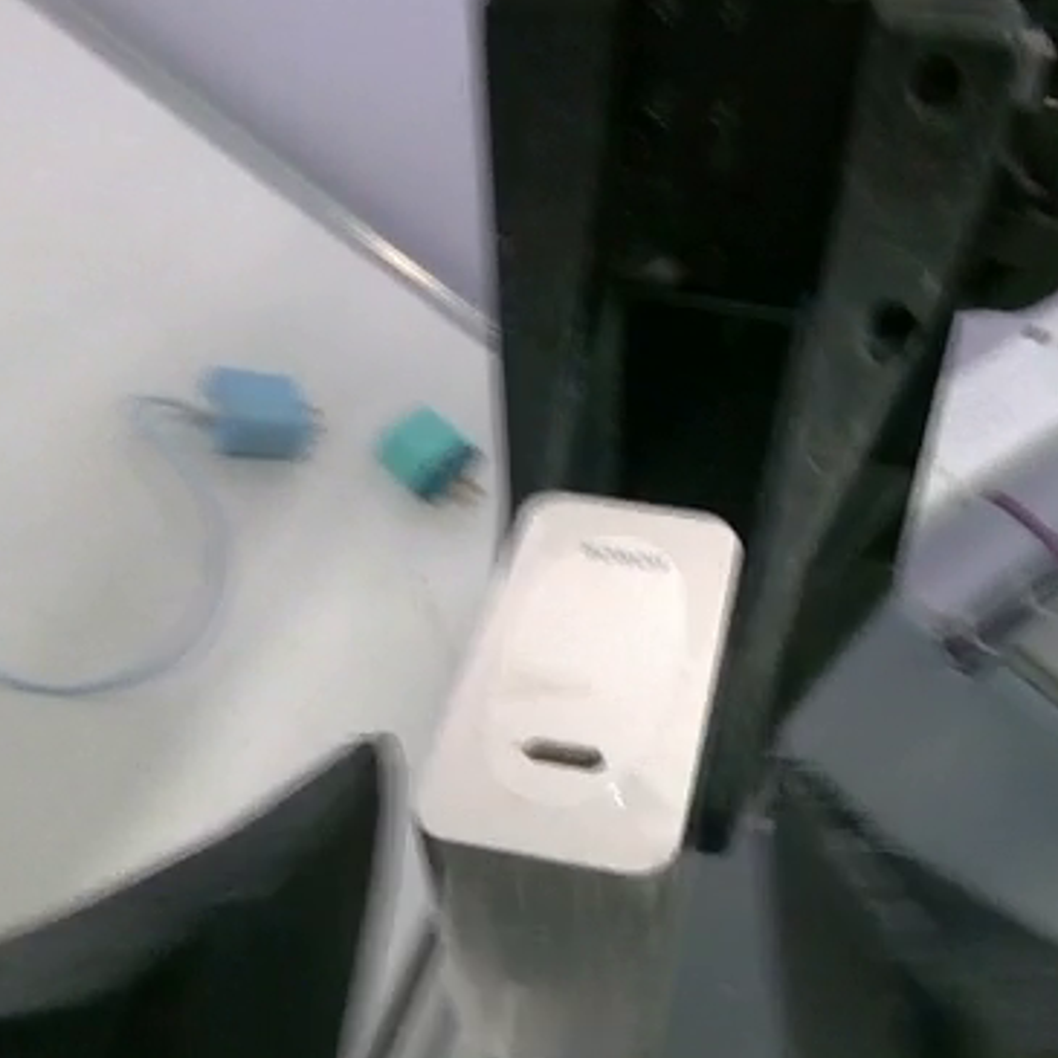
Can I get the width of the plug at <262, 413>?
2 inches
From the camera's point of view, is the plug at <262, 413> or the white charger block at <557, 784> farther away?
The plug
